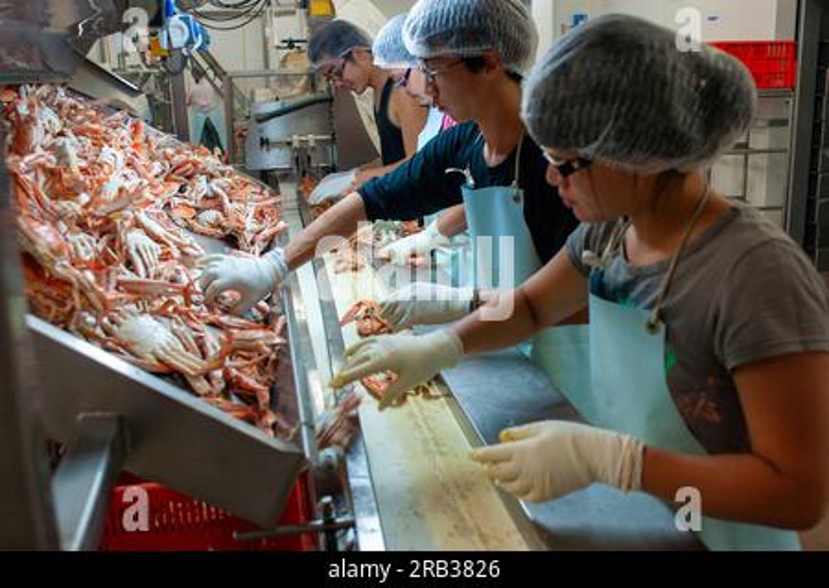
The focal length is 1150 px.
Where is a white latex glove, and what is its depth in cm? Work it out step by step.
Position in the image: (562, 459)
Opposite edges: (472, 458), (642, 459)
Size in pixels = √((642 - 472)² + (459 - 458)²) = 170 px
Real size ≈ 19.6 cm
Depth = focal length · real size / size in pixels = 1150 · 19.6 / 170 = 132.6 cm
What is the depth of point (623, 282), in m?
1.484
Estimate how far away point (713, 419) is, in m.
1.367
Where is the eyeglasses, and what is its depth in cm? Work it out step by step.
Position in the image: (566, 164)
Opposite edges: (544, 157), (588, 166)
Size in pixels = √((588 - 544)² + (166 - 157)²) = 45 px
Real size ≈ 5.5 cm
Depth = focal length · real size / size in pixels = 1150 · 5.5 / 45 = 140.6 cm
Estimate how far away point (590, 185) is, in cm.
139.0
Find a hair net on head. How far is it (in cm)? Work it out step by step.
Position in the image: (638, 98)
Opposite edges: (525, 85), (752, 109)
Size in pixels = √((752 - 525)² + (109 - 85)²) = 228 px
Real size ≈ 26.3 cm
Depth = focal length · real size / size in pixels = 1150 · 26.3 / 228 = 132.7 cm
